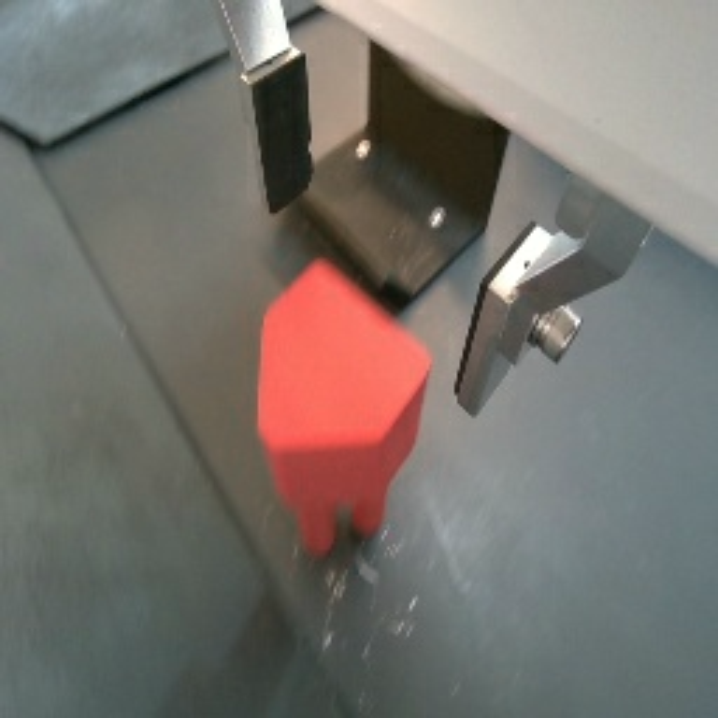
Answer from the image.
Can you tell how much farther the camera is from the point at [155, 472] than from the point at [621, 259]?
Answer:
0.118 m
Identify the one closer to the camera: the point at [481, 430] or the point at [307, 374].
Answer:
The point at [307, 374]
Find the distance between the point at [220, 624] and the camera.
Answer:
0.171 m
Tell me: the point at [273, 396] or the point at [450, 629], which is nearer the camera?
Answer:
The point at [273, 396]
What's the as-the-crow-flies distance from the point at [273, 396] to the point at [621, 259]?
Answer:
0.096 m
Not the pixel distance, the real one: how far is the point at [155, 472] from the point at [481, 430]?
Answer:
0.169 m
